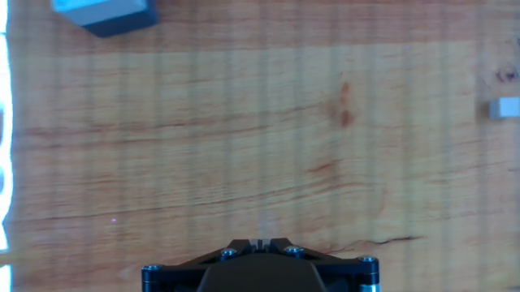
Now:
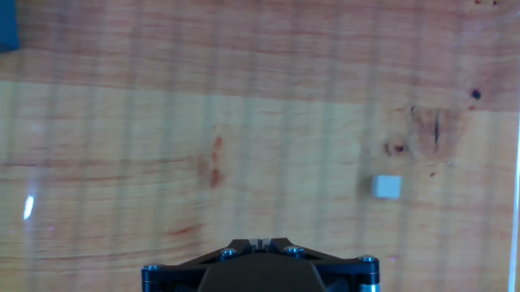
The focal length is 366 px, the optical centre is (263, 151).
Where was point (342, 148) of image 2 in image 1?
[459, 80]
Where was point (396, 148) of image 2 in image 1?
[507, 75]
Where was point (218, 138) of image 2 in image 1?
[345, 83]
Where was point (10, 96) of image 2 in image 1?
[155, 66]
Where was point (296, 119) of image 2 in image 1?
[415, 59]
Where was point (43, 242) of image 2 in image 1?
[199, 190]
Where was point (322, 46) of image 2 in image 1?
out of view
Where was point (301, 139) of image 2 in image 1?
[421, 76]
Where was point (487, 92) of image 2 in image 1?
out of view
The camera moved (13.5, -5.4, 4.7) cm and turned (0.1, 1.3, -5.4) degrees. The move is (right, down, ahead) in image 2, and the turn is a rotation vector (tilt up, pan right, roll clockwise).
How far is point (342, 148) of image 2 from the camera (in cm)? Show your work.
In image 1: (459, 80)
Lens distortion: small
Without the rotation = (459, 80) rotated by (-0.1, -1.3, 5.4) degrees = (454, 100)
Parallax in x = 454 − 342 = 112 px
Pixels from centre = 454 − 263 = 191 px
Depth = (focal length × move right − pixels from centre × move ahead) ÷ parallax = (366 × 13.5 − 191 × 4.7) ÷ 112 = (4941 − 897.7) ÷ 112 = 4043.3 ÷ 112 = 36.1 cm
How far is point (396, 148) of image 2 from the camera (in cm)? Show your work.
In image 1: (507, 75)
Lens distortion: small
Without the rotation = (507, 75) rotated by (-0.1, -1.3, 5.4) degrees = (501, 99)
Parallax in x = 501 − 396 = 105 px
Pixels from centre = 501 − 263 = 238 px
Depth = (focal length × move right − pixels from centre × move ahead) ÷ parallax = (366 × 13.5 − 238 × 4.7) ÷ 105 = (4941 − 1118.6) ÷ 105 = 3822.4 ÷ 105 = 36.4 cm
